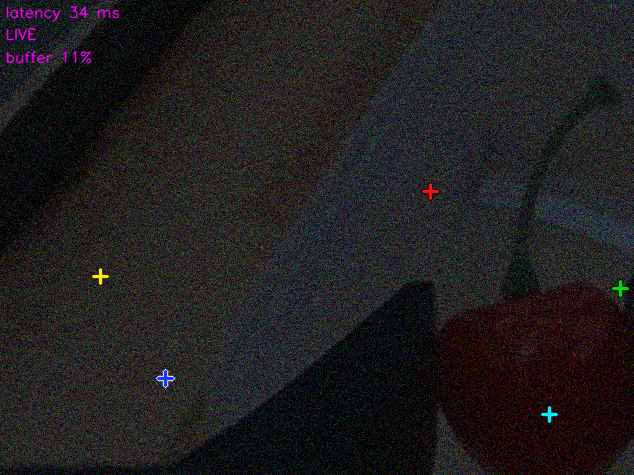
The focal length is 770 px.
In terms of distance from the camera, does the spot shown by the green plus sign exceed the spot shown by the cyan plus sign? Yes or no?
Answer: yes
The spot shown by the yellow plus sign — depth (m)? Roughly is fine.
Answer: 0.29 metres
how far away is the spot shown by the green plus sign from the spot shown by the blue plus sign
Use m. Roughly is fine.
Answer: 0.16 metres
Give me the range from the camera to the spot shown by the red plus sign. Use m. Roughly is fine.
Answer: 0.29 metres
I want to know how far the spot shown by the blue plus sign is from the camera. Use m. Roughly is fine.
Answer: 0.27 metres
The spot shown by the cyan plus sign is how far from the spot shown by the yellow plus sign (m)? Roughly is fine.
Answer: 0.23 metres
